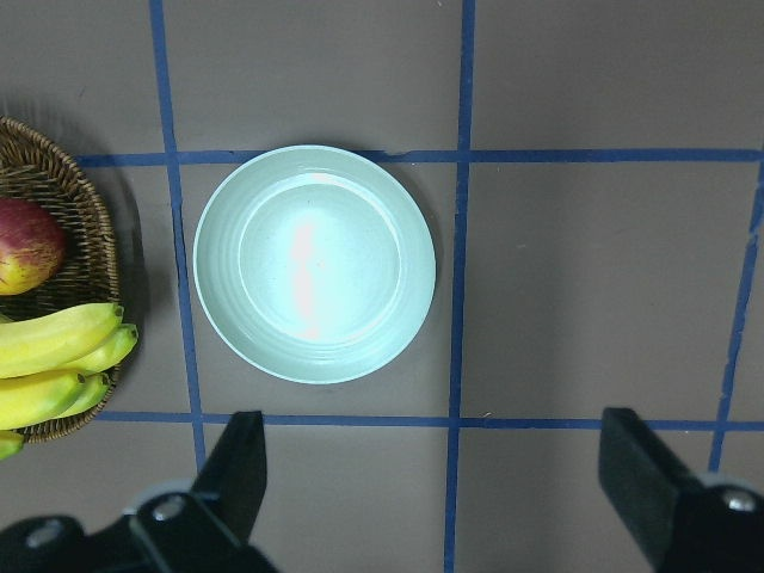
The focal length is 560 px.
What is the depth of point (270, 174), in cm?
44.1
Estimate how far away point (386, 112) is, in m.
0.442
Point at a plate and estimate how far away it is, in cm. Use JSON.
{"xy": [314, 253], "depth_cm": 46.7}
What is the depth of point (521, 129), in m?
0.441
